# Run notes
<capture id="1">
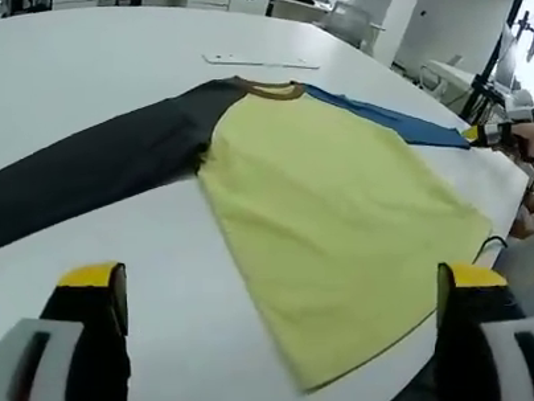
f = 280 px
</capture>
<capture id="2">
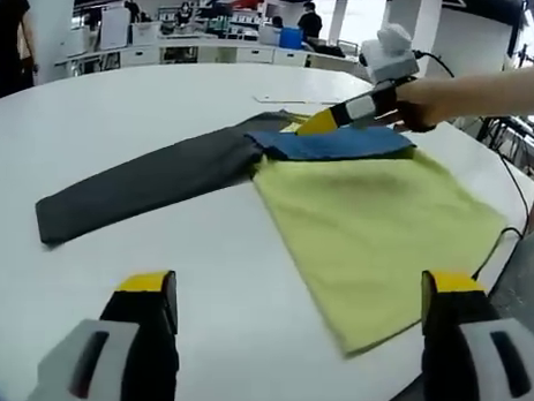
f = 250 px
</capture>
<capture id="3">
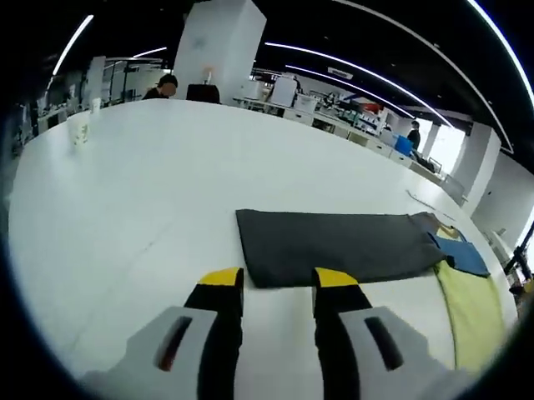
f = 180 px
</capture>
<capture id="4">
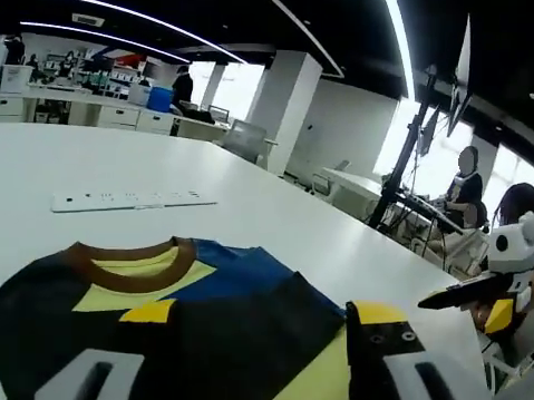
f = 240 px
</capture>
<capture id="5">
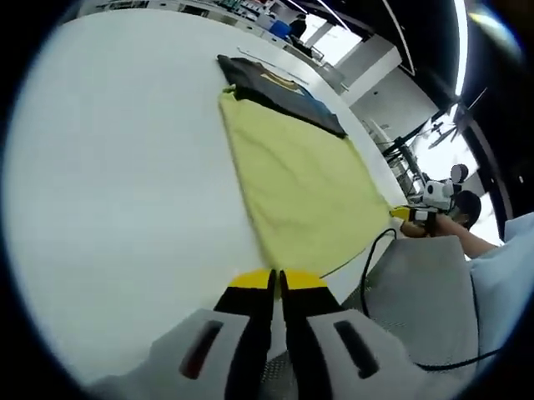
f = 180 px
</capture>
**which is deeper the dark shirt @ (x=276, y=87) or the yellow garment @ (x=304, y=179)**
the dark shirt

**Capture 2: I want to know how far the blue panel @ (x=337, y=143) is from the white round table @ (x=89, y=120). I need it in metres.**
0.505 meters

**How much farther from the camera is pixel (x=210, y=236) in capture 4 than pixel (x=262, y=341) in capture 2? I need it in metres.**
0.162 meters

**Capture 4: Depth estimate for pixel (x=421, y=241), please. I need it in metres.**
1.583 meters

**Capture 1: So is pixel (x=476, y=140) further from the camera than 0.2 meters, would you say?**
yes

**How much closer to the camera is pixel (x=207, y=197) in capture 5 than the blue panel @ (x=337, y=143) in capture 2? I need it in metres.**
0.261 meters

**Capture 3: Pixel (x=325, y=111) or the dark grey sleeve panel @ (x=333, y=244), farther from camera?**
pixel (x=325, y=111)

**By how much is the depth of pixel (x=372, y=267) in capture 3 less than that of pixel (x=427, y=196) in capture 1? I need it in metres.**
0.185 meters

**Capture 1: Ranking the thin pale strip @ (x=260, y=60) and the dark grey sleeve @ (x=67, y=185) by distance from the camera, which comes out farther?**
the thin pale strip

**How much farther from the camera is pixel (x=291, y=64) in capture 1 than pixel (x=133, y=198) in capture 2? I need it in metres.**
0.354 meters

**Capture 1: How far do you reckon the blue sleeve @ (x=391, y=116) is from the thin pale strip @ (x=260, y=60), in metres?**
0.316 meters

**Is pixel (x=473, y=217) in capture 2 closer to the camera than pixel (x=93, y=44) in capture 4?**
yes

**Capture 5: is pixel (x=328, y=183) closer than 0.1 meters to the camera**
no

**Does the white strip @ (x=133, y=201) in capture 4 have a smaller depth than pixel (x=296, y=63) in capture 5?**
yes

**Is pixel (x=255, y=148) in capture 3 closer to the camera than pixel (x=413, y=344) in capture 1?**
no

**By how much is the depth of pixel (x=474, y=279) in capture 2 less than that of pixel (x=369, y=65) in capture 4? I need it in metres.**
3.413 meters

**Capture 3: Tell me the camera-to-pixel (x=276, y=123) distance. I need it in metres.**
0.759 meters

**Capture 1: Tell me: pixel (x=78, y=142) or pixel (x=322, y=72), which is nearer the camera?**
pixel (x=78, y=142)

